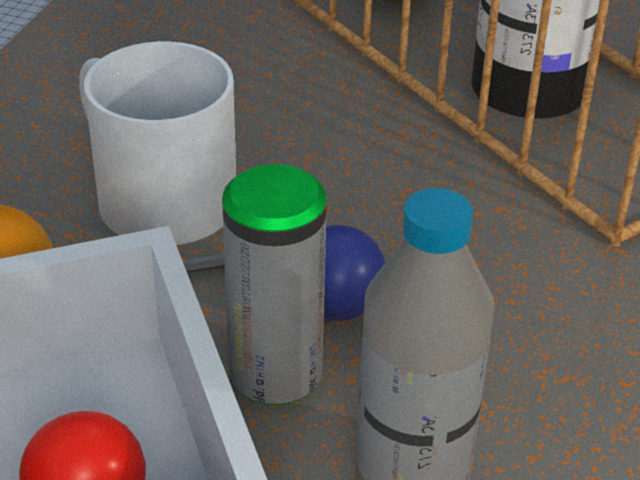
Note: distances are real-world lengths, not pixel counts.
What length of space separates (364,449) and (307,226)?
116 millimetres

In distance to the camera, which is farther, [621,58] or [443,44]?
[621,58]

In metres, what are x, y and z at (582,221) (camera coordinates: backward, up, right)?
(-0.840, 0.012, 0.174)

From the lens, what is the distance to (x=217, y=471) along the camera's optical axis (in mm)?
628

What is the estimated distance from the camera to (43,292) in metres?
0.695

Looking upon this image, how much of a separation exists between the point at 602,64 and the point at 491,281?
0.913 ft

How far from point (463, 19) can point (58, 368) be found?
0.483 metres

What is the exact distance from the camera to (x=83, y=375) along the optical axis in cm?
72.1

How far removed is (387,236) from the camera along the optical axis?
825 millimetres

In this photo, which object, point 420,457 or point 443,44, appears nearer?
point 420,457

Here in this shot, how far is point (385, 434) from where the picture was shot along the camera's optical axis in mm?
617

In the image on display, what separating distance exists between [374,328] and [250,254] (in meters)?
0.088

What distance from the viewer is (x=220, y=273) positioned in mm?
794

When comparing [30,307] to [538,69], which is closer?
[30,307]

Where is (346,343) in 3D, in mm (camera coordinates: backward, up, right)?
(-749, -61, 16)

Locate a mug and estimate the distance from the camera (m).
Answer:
(161, 153), 0.767 m

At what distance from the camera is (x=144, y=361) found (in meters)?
0.731

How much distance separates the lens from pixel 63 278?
0.694 meters
